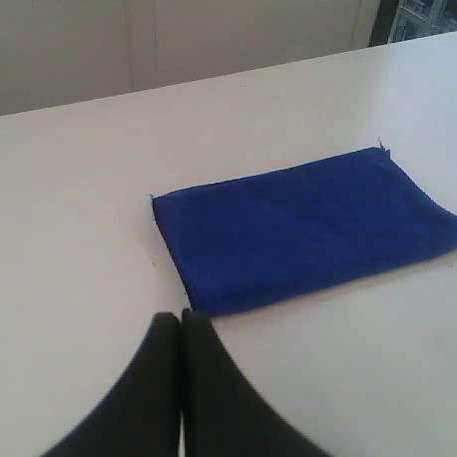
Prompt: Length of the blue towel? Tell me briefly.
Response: It comes to about 28.4 centimetres.

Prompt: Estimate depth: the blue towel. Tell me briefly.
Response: 50.8 centimetres or so.

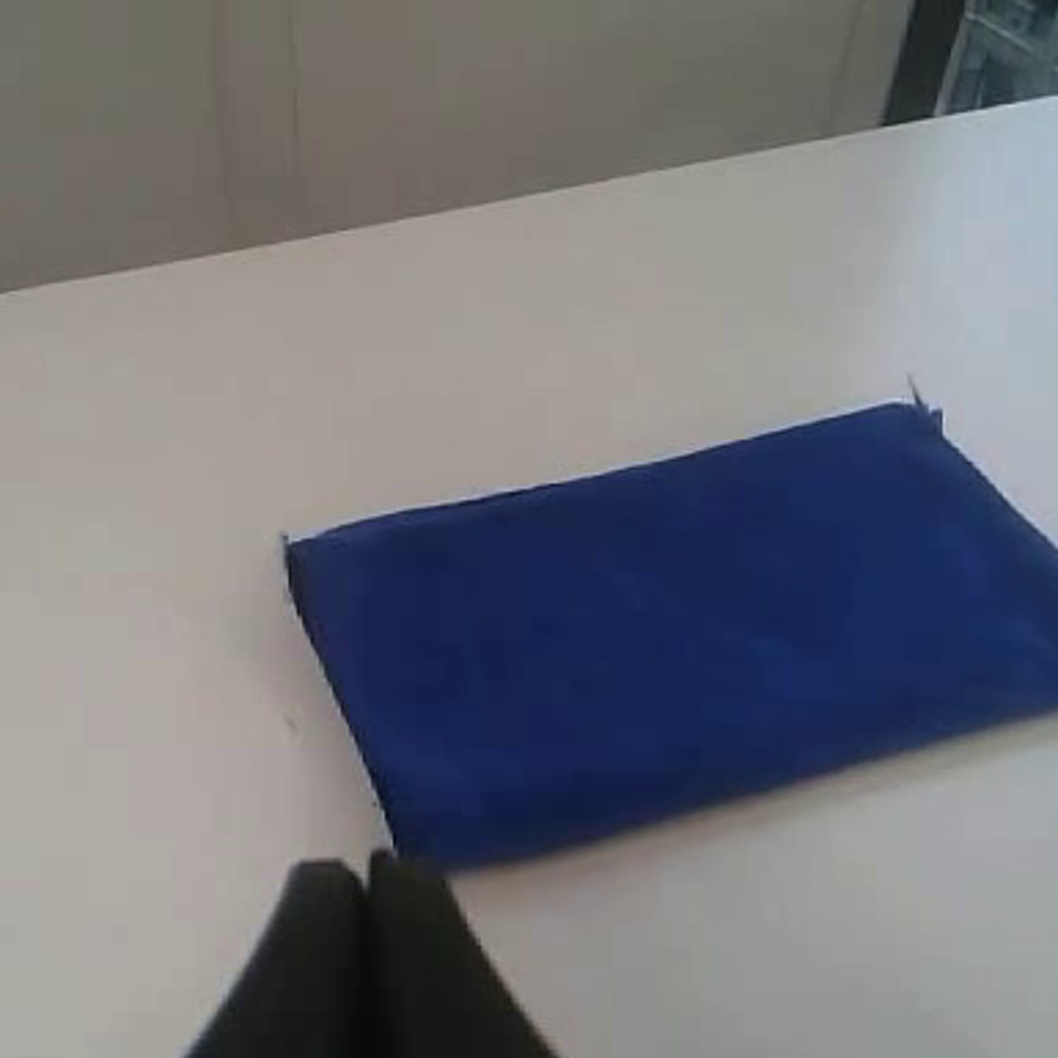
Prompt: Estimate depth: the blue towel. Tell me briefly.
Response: 50.8 centimetres or so.

